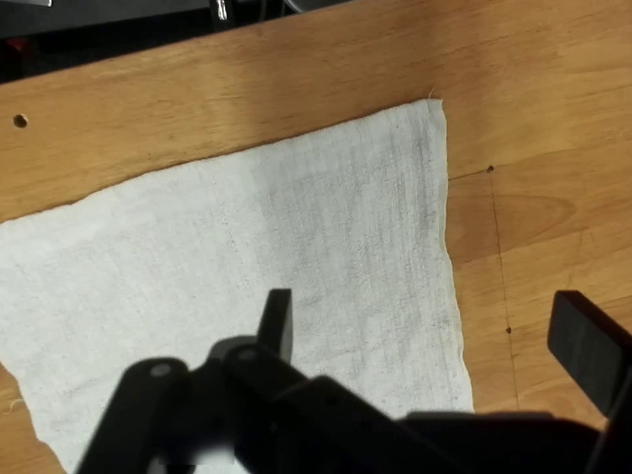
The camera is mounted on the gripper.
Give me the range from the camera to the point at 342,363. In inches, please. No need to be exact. 17
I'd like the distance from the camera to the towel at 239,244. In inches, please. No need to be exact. 15
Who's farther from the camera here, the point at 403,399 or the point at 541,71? point at 403,399
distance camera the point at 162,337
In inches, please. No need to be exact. 16
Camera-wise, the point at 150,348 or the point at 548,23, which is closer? point at 548,23
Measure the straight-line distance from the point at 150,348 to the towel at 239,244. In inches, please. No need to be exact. 5
